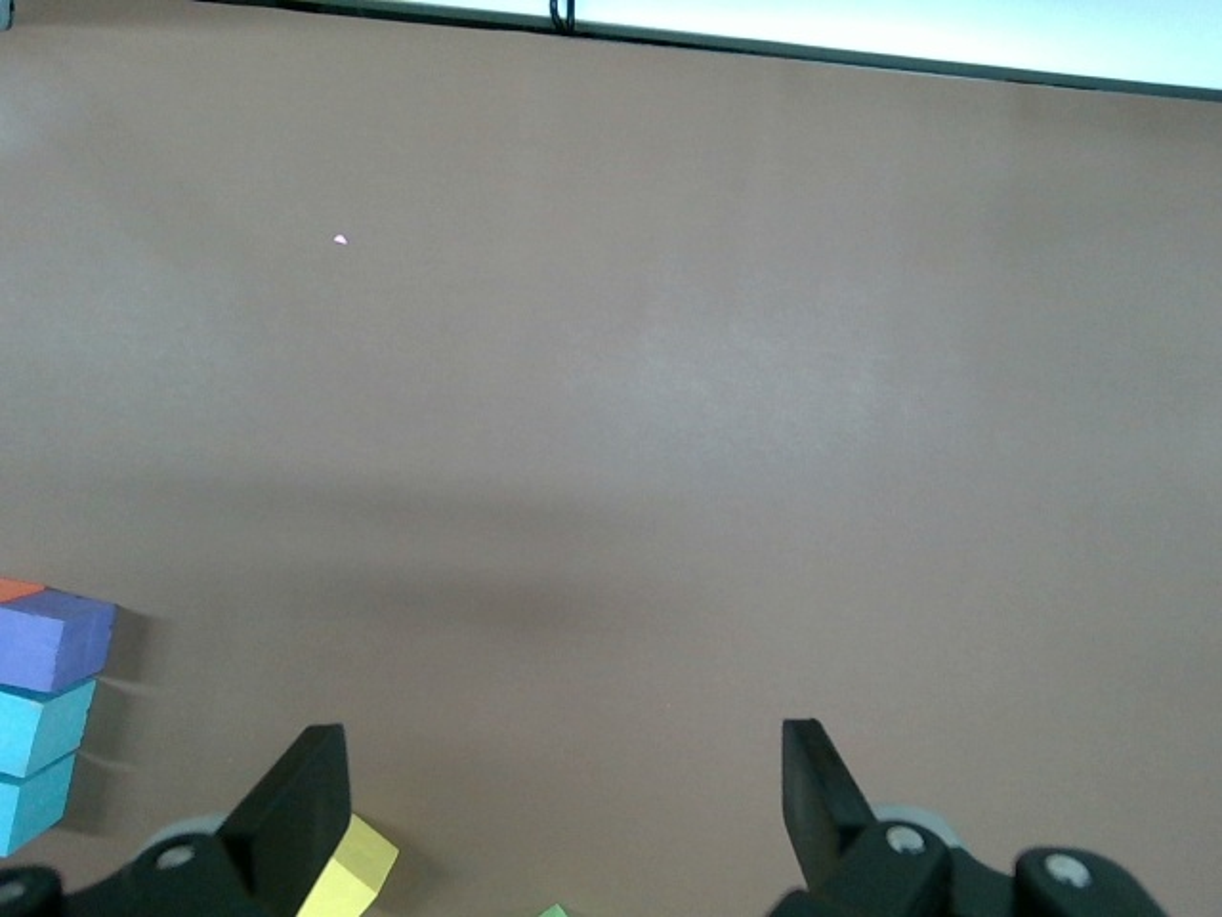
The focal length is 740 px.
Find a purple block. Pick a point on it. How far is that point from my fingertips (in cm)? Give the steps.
Where the fingertips would meet: at (566, 730), depth ≈ 16.4 cm
Purple block: at (52, 631), depth ≈ 57.0 cm
Forward = object depth − fingertip depth = 57.0 − 16.4 = 40.6 cm
Right of the fingertips ≈ -42.8 cm
Down from the fingertips ≈ 7.3 cm
Total distance = √(forward² + right² + down²) = √(40.6² + (-42.8)² + 7.3²) = 59.4 cm
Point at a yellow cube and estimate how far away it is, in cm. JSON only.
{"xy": [350, 883], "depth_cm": 56.9}
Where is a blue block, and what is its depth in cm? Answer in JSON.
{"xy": [41, 725], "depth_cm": 57.3}
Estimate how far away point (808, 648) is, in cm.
62.1
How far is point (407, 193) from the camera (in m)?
0.612
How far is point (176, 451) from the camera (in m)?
0.622
